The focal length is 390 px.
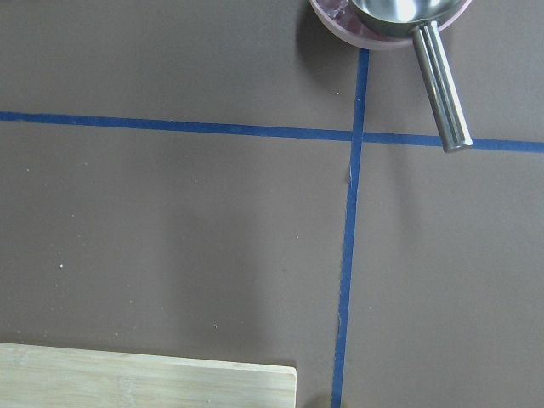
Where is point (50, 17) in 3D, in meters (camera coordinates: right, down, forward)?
(-0.230, -0.191, 0.404)

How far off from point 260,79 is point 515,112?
25.1 cm

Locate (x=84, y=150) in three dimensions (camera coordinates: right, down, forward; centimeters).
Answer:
(-19.5, -5.5, 40.7)

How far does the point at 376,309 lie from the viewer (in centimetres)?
39.5

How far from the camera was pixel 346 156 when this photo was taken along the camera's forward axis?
392mm

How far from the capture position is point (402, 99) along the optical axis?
1.269ft

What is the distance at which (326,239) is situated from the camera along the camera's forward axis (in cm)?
39.5

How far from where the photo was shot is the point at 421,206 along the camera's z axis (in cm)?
38.9

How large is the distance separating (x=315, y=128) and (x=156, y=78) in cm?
17.0

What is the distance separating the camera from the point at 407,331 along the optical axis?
1.292 ft

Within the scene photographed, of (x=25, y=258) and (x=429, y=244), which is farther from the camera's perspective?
(x=25, y=258)

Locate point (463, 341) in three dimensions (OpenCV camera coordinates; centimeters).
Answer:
(19.0, 13.8, 39.1)

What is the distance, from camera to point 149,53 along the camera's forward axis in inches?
15.74

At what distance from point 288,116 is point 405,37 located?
0.439ft

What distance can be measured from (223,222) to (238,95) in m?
0.13

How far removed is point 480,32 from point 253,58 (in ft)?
0.73

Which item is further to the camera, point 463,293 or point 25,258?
point 25,258

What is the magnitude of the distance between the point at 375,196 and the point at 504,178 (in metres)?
0.13

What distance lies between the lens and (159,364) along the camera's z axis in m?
0.40

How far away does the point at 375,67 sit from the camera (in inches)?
15.25
